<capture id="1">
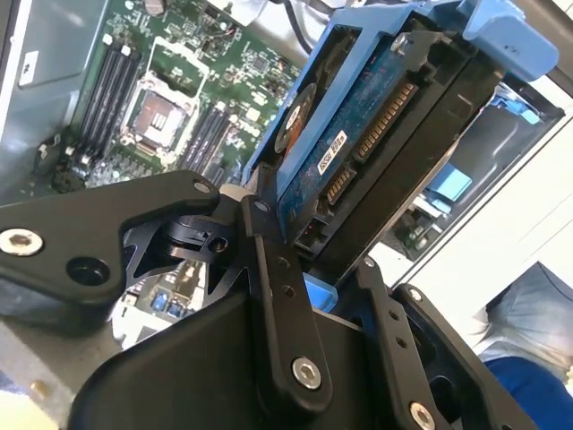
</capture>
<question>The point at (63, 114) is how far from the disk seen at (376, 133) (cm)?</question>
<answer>44.5</answer>
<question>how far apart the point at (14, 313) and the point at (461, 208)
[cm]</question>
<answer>36.1</answer>
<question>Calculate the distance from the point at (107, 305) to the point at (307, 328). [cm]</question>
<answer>4.0</answer>
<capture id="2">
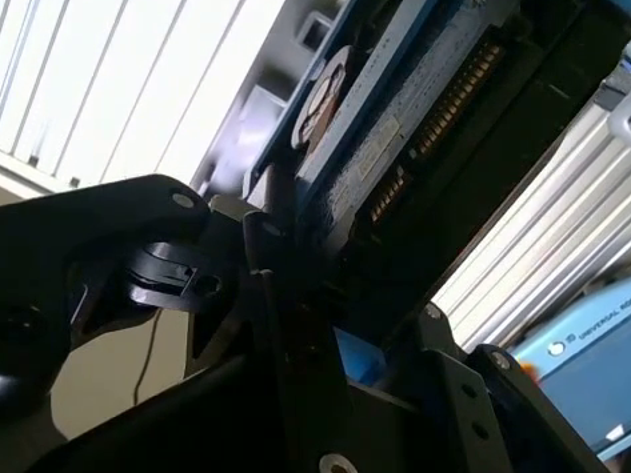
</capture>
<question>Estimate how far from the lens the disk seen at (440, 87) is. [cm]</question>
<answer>10.7</answer>
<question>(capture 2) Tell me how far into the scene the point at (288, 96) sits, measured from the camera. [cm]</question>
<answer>42.5</answer>
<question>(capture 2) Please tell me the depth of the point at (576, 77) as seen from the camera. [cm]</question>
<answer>9.8</answer>
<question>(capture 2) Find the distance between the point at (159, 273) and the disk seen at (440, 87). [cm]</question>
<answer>6.8</answer>
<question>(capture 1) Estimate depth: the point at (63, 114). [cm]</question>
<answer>42.3</answer>
